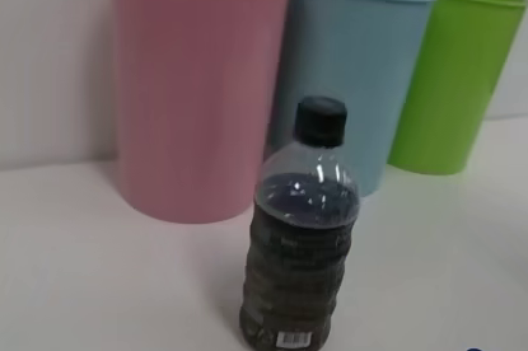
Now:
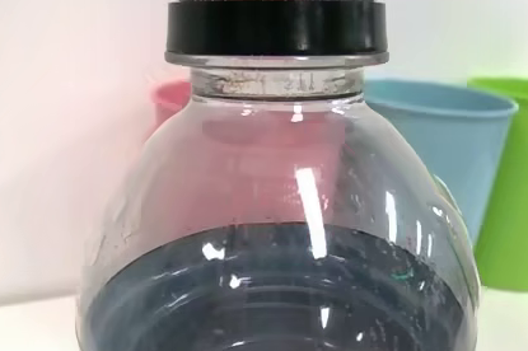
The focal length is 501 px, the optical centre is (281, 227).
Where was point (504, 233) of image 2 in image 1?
[423, 119]
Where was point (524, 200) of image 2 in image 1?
[441, 88]
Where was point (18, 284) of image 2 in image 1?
out of view
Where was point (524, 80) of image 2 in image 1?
out of view
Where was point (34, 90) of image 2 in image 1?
out of view
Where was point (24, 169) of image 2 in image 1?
out of view
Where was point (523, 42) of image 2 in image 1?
out of view
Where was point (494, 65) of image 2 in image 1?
out of view
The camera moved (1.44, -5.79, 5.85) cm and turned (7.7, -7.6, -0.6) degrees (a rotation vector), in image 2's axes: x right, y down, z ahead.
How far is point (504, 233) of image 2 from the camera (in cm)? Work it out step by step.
In image 1: (423, 119)
Lens distortion: small
Without the rotation = (423, 119) rotated by (-7.7, 7.6, 0.6) degrees = (495, 186)
Parallax in y = 186 - 233 = -47 px
Pixels from centre = 186 - 227 = -41 px
Depth = (focal length * move down - pixels from centre * move ahead) / parallax = (501 * (-5.79) - (-41) * 5.85) / (-47) = (-2900.79 - (-239.85)) / (-47) = -2660.94 / (-47) = 56.6 cm
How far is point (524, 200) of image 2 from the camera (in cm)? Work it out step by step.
In image 1: (441, 88)
Lens distortion: small
Without the rotation = (441, 88) rotated by (-7.7, 7.6, 0.6) degrees = (513, 155)
Parallax in y = 155 - 200 = -45 px
Pixels from centre = 155 - 227 = -72 px
Depth = (focal length * move down - pixels from centre * move ahead) / parallax = (501 * (-5.79) - (-72) * 5.85) / (-45) = (-2900.79 - (-421.2)) / (-45) = -2479.59 / (-45) = 55.1 cm
